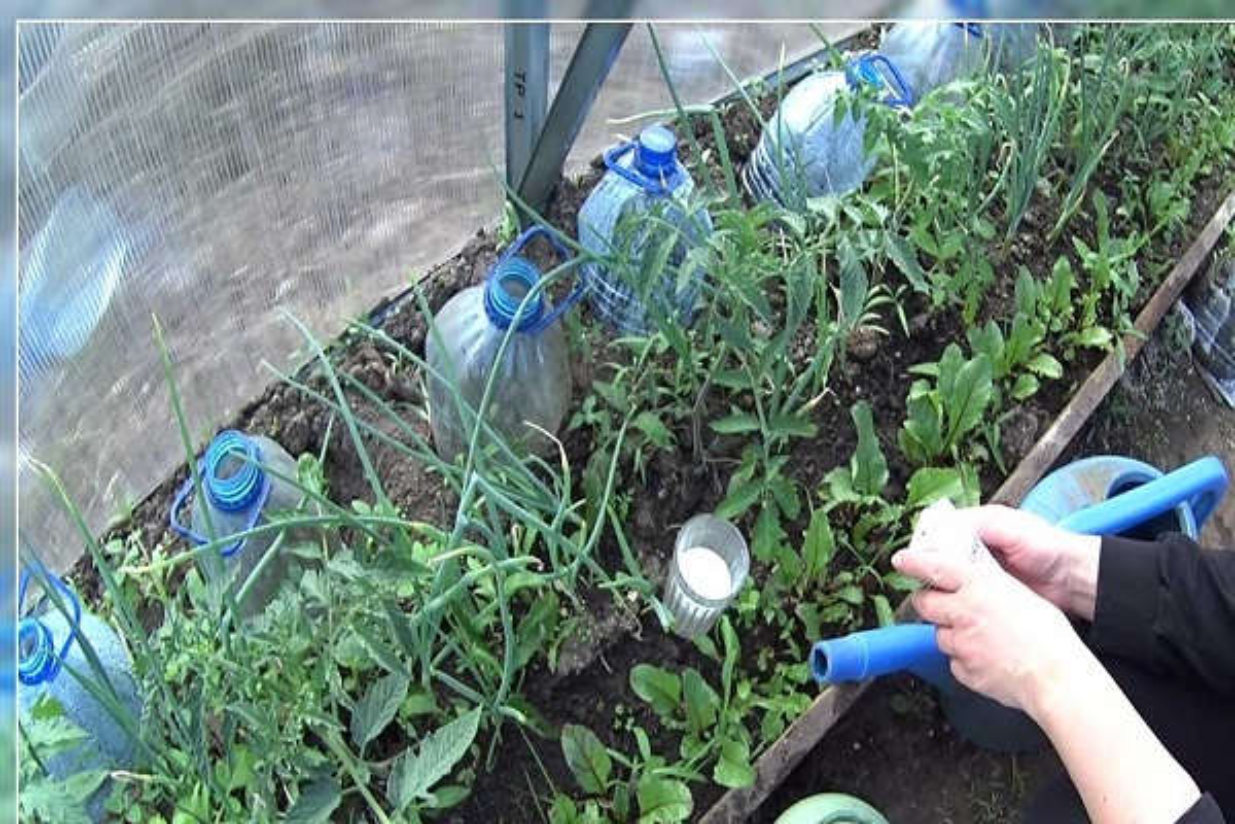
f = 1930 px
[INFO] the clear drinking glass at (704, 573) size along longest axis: 0.1 meters
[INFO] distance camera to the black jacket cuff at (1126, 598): 1.8 meters
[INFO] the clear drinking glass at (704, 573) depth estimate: 1.9 meters
